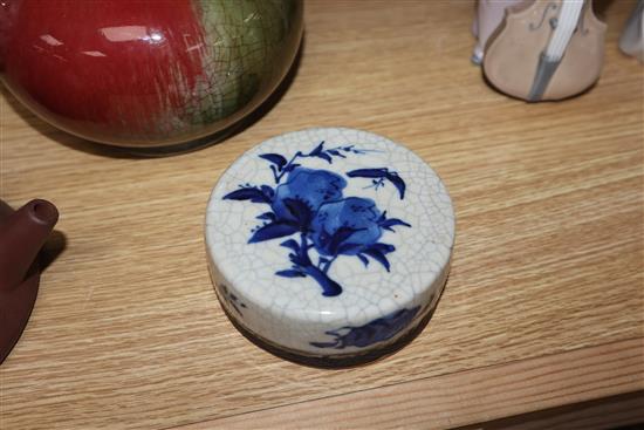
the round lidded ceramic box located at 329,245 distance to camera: 19.5 inches
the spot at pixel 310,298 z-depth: 18.7 inches
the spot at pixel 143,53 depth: 20.1 inches
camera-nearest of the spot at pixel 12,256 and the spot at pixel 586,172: The spot at pixel 12,256
